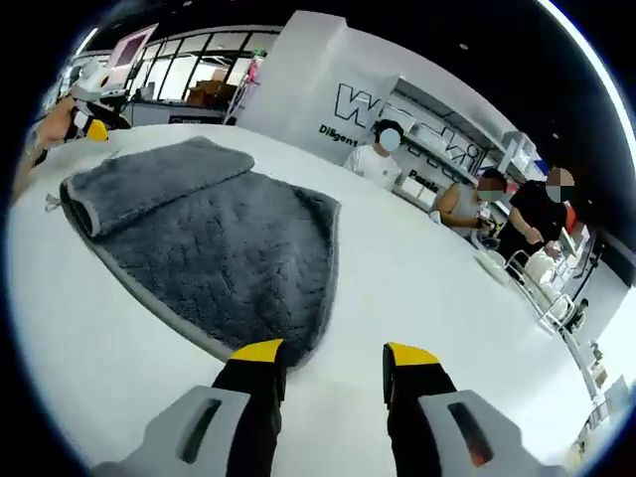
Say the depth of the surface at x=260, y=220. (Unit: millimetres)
around 235 millimetres
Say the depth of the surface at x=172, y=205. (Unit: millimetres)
around 178 millimetres
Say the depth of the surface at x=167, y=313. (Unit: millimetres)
around 100 millimetres
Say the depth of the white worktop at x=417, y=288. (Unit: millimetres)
around 276 millimetres
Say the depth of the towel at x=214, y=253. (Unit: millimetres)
around 159 millimetres
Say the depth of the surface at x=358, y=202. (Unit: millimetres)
around 532 millimetres
